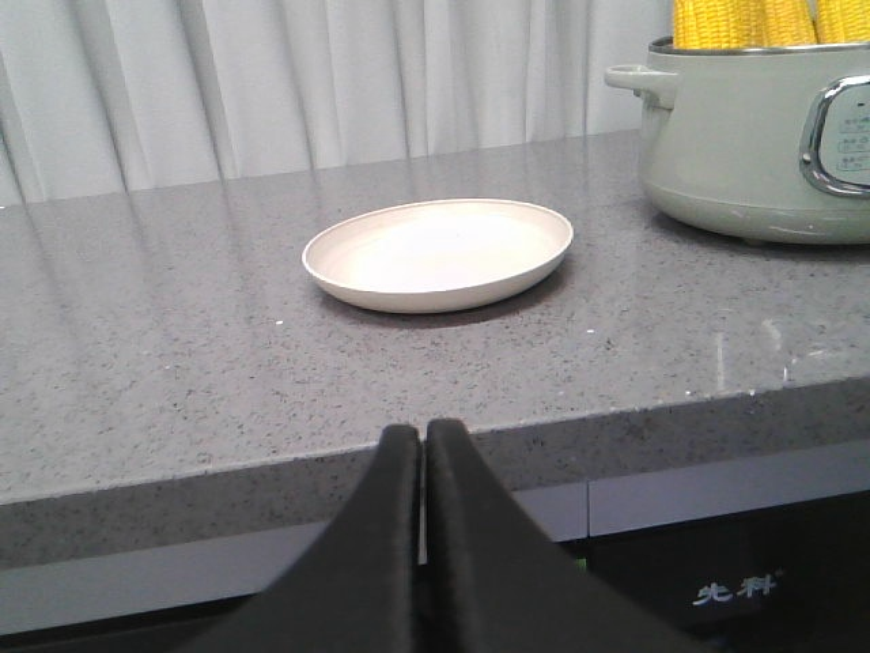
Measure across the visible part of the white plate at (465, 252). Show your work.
Physical size ≈ 18.6 cm
Edge pixels: (309, 272), (571, 239)
Size in pixels = √((571 - 309)² + (272 - 239)²) = 264 px
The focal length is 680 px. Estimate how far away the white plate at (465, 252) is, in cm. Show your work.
Distance from the camera = focal length · physical size / size in pixels = 680 · 18.6 / 264 = 47.9 cm
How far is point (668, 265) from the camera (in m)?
0.47
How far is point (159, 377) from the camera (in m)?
0.40
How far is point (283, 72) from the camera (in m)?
0.86
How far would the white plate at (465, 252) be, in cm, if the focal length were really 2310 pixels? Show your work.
Distance from the camera = focal length · physical size / size in pixels = 2310 · 18.6 / 264 = 162.8 cm
